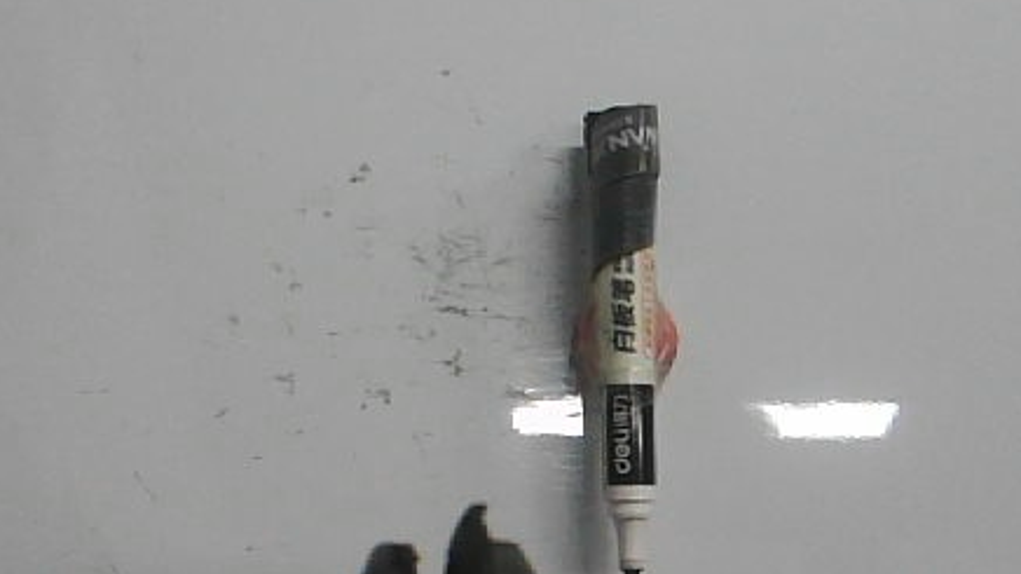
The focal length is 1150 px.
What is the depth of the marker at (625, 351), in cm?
34.0
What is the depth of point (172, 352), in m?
0.35
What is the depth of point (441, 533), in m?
0.34
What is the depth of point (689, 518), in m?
0.34
